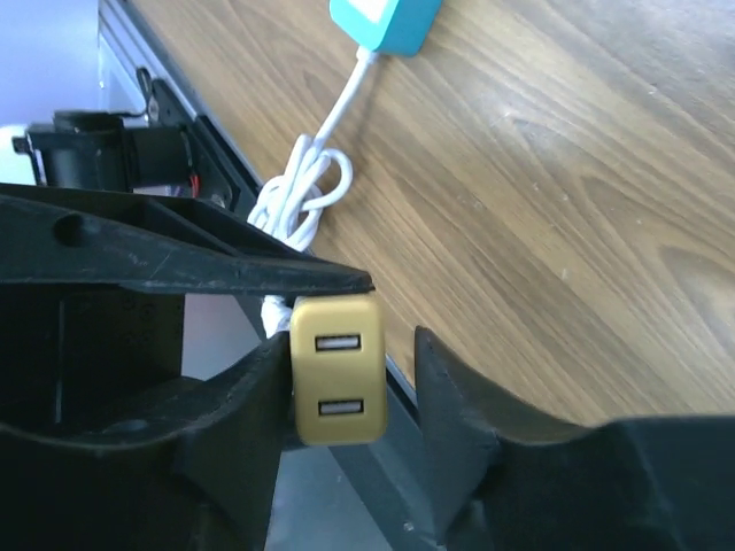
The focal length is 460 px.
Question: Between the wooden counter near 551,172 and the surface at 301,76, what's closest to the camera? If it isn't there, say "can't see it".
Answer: the wooden counter near 551,172

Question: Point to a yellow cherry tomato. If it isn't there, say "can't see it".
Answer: can't see it

